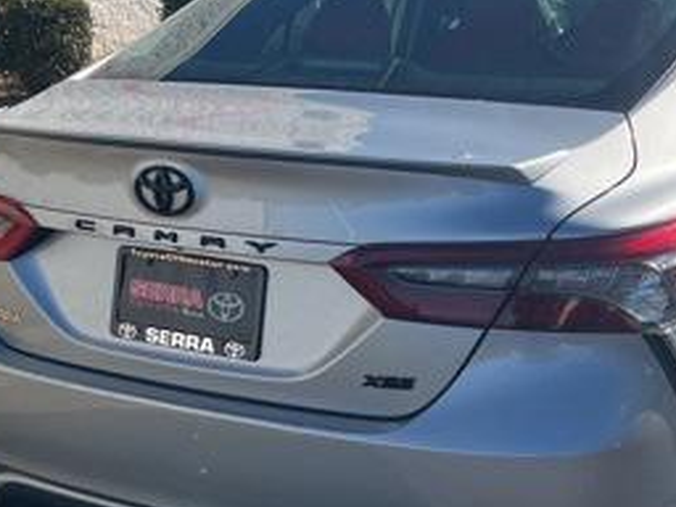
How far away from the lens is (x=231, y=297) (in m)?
2.68

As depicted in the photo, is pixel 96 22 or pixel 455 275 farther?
pixel 96 22

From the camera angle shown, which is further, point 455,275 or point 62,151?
point 62,151

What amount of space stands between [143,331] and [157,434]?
8.3 inches

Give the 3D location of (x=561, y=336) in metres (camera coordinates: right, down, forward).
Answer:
(0.40, 0.15, 2.43)

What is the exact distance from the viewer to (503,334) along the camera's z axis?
244 centimetres

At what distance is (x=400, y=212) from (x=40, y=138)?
929 millimetres

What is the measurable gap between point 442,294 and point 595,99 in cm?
68

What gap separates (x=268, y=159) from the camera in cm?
265

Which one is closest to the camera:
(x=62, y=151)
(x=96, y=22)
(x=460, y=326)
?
(x=460, y=326)

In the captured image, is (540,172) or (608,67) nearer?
(540,172)

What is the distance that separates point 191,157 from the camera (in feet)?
8.97

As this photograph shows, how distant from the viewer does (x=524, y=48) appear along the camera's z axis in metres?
3.21

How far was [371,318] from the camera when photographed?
8.25ft

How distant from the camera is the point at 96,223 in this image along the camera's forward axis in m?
2.86

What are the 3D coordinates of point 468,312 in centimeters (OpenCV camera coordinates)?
(24, 11, 245)

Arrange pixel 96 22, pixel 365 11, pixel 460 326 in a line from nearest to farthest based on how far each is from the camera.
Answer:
1. pixel 460 326
2. pixel 365 11
3. pixel 96 22

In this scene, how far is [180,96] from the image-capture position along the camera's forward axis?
10.4 feet

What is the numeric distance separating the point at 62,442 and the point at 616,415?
120cm

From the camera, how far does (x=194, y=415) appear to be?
269 cm

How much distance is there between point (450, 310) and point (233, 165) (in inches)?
21.3

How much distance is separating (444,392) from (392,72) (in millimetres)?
1021

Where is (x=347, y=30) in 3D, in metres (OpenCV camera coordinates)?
(0.03, -0.57, 3.53)
